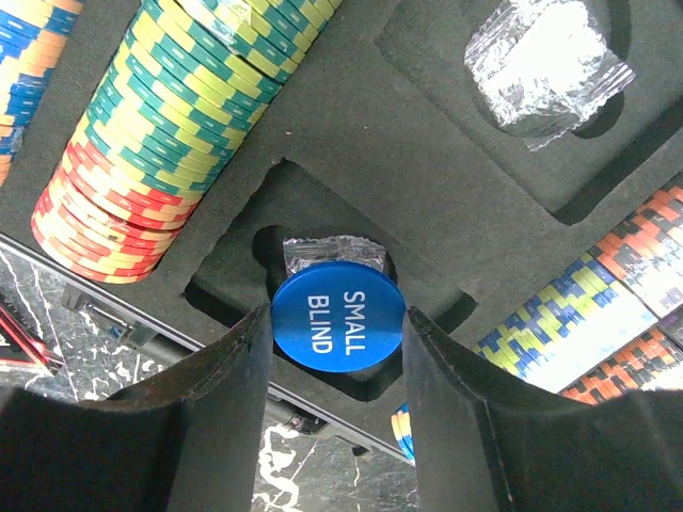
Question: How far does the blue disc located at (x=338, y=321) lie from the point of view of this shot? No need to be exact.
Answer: roughly 15 cm

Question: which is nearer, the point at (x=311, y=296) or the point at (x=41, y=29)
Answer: the point at (x=41, y=29)

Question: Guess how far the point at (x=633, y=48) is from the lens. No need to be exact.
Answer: roughly 13 cm

